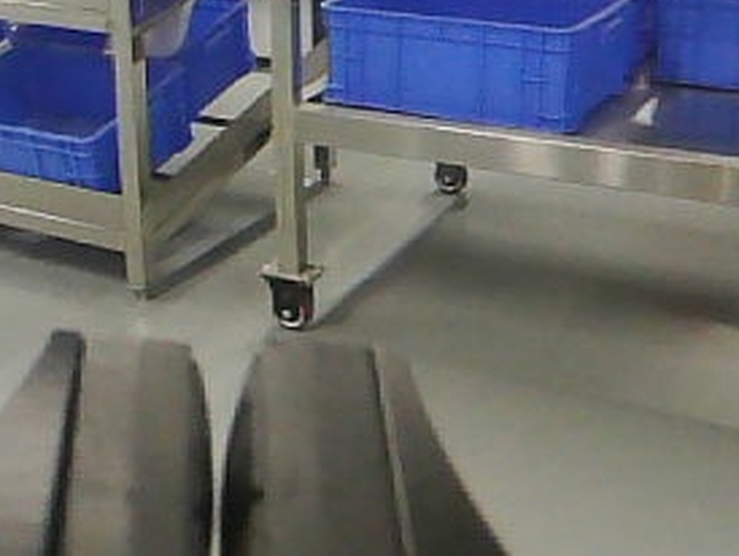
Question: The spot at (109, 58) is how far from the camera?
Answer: Estimated at 2469 mm.

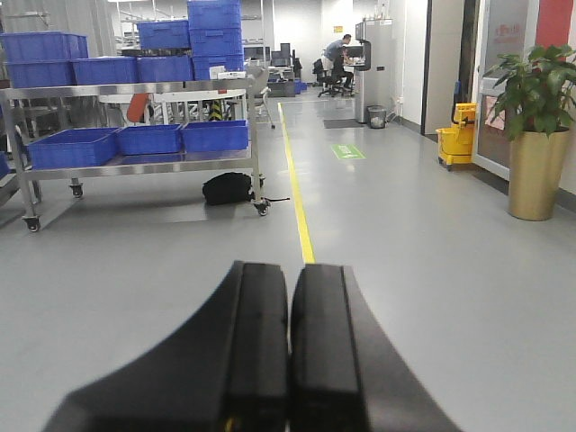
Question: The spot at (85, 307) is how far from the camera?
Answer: Estimated at 1855 mm.

